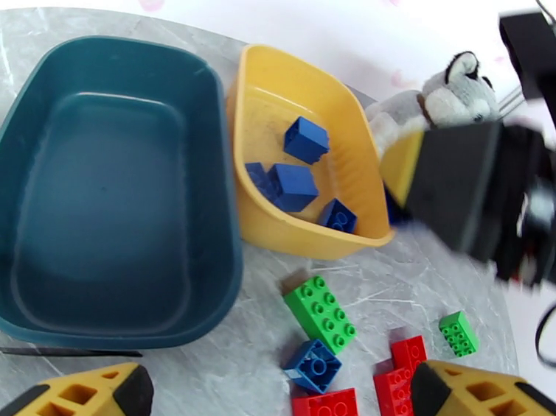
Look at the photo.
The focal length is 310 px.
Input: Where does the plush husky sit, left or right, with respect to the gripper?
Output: right
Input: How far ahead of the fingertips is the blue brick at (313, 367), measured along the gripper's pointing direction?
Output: roughly 84 mm
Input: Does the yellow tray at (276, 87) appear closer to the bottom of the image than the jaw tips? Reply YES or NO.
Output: NO
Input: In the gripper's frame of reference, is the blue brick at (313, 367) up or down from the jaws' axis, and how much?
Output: 103 mm down
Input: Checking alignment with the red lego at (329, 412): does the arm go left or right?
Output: right
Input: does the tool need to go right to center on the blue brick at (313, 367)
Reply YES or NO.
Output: YES
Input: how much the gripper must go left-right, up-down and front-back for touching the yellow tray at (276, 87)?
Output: 10 mm to the left, 78 mm up, 347 mm forward
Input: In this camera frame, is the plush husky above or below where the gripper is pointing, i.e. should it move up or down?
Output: up
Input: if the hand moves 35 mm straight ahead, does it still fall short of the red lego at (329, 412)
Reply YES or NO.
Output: YES
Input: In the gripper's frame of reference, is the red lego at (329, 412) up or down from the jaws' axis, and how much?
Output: 127 mm down
